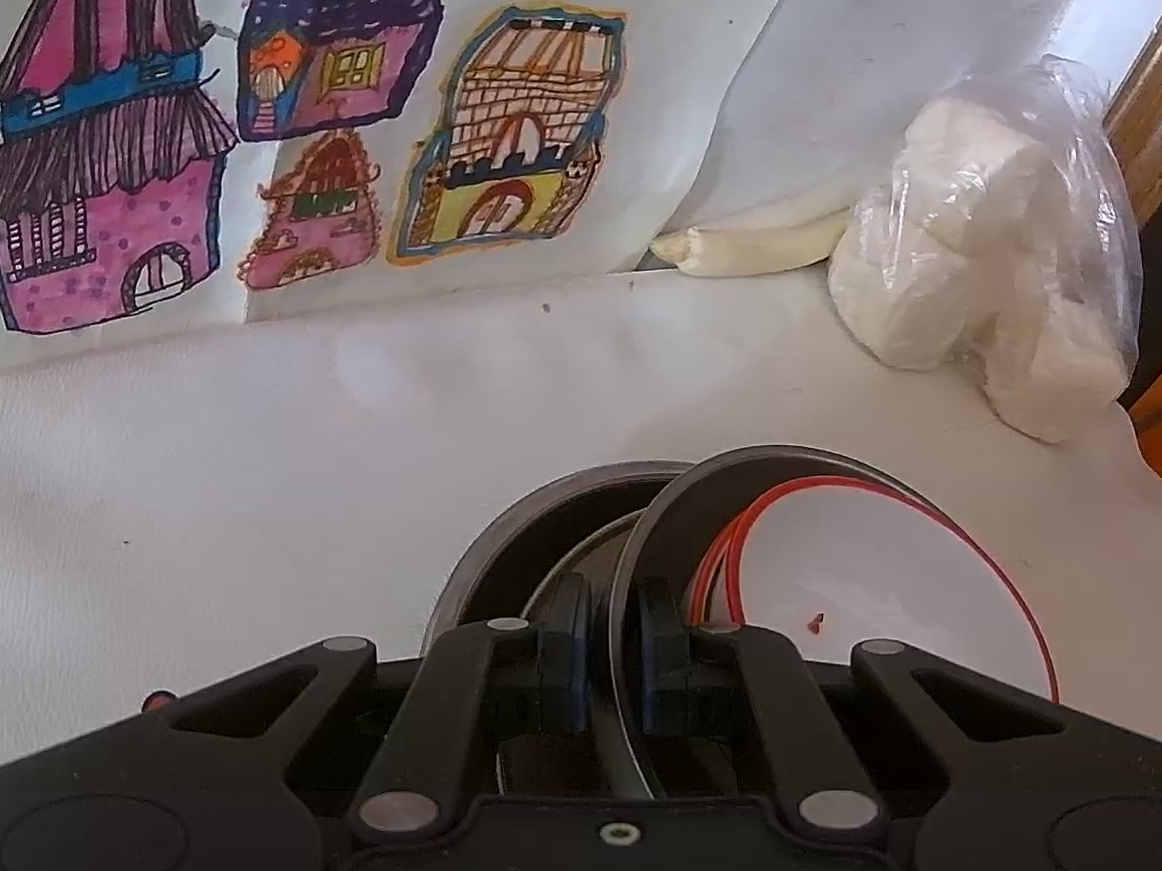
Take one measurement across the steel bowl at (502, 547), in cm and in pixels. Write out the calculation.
Actual span ≈ 1.8 cm
Edge pixels: (510, 506), (557, 562)
Apparent span = √((557 - 510)² + (562 - 506)²) = 73 px
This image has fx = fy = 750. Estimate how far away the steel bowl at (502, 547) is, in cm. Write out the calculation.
Distance = focal length · actual span / apparent span = 750 · 1.8 / 73 = 18.5 cm
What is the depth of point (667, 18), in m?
0.247
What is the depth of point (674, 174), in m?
0.313
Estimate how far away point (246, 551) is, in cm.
17.5
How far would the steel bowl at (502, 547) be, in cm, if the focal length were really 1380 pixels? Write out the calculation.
Distance = focal length · actual span / apparent span = 1380 · 1.8 / 73 = 34.0 cm
